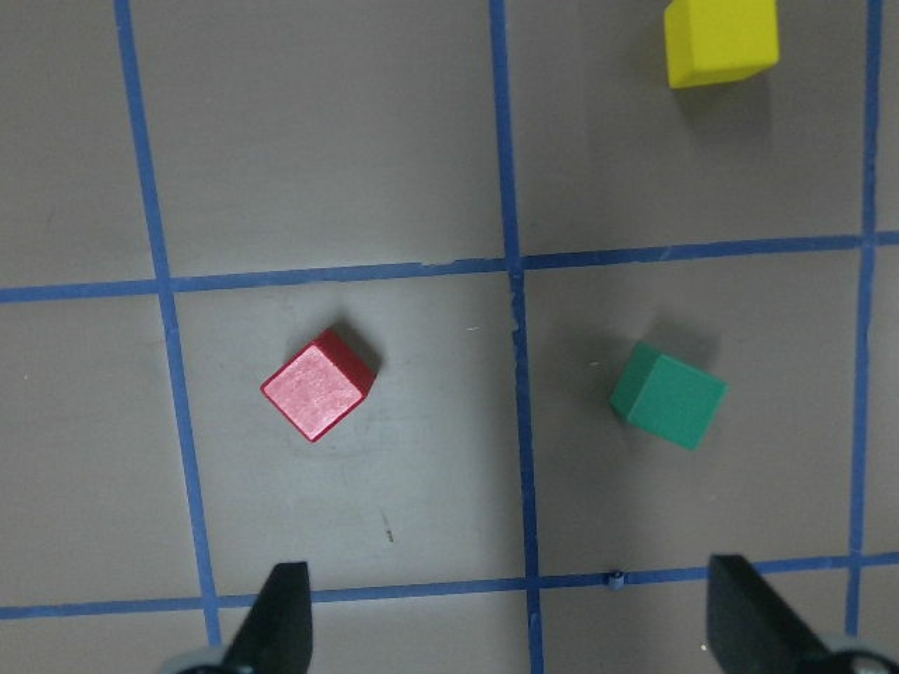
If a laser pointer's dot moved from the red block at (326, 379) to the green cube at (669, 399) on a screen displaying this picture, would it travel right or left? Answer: right
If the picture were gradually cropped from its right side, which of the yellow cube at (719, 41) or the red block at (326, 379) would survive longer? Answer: the red block
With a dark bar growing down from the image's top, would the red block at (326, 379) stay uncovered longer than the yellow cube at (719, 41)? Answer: yes
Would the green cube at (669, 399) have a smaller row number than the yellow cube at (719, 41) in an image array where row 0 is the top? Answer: no
